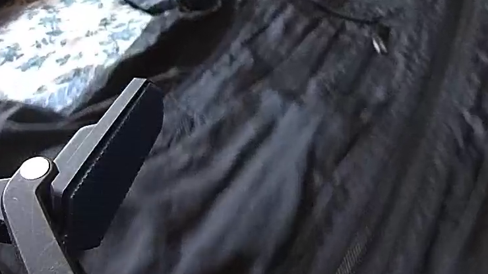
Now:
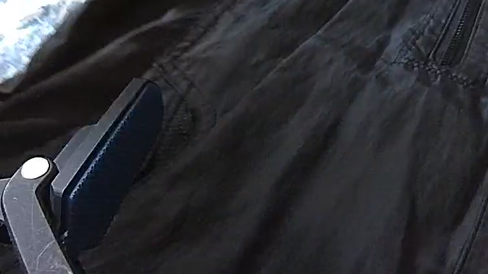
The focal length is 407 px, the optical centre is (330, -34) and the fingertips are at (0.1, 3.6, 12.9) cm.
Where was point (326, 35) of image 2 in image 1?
[269, 81]
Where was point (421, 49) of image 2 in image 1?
[328, 89]
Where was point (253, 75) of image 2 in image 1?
[226, 101]
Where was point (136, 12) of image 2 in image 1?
[151, 69]
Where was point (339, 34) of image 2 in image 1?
[277, 80]
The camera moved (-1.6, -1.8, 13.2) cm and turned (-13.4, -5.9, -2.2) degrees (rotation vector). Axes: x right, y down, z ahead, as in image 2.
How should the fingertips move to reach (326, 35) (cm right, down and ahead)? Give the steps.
Same point in image 1: (269, 81)
Lens distortion: too large to triangulate
Depth by eye ≈ 19.0 cm
Right of the camera = (x − centre x) × depth ÷ focal length = (326 − 330) × 19.0 ÷ 407 = -0.2 cm
Down from the camera = (y − centre y) × depth ÷ focal length = (35 − (-34)) × 19.0 ÷ 407 = 3.2 cm
From the fingertips = (right, down, depth) − fingertips = (-0.2, 3.2, 19.0) − (0.1, 3.6, 12.9) = (-0.3, -0.4, 6.1) cm
Would the fingertips close on that exact spot? no
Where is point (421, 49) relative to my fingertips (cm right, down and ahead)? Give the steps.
Same point in image 1: (328, 89)
Lens distortion: small
With the camera's turn undone = (328, 89) rotated by (13.4, 5.9, 2.2) degrees = (367, -9)
Shift in y = -9 − 49 = -58 px
Pixels from centre = -9 − (-34) = 25 px
Depth = (focal length × move down − pixels from centre × move ahead) ÷ shift = (407 × (-1.8) − 25 × 13.2) ÷ (-58) = (-732.6 − 330) ÷ (-58) = -1062.6 ÷ (-58) = 18.3 cm
Right of the camera = (x − centre x) × depth ÷ focal length = (421 − 330) × 18.3 ÷ 407 = 4.1 cm
Down from the camera = (y − centre y) × depth ÷ focal length = (49 − (-34)) × 18.3 ÷ 407 = 3.7 cm
From the fingertips = (right, down, depth) − fingertips = (4.1, 3.7, 18.3) − (0.1, 3.6, 12.9) = (4.0, 0.1, 5.4) cm
Would the fingertips close on that exact spot? no
